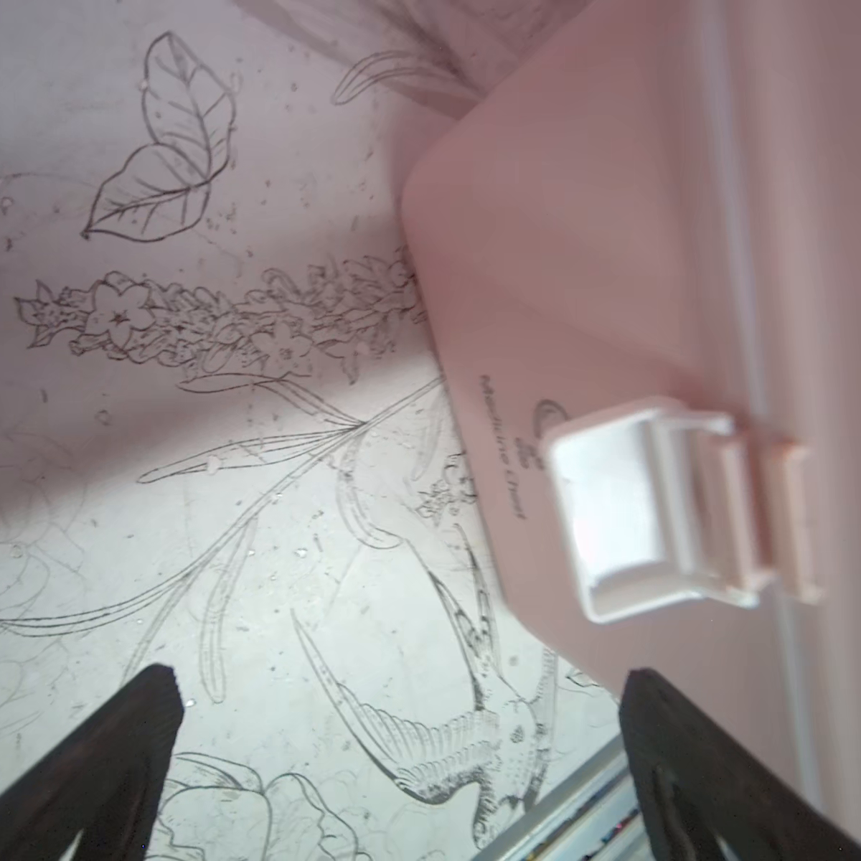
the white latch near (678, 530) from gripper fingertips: 3in
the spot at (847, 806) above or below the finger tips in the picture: below
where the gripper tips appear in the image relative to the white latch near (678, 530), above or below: below
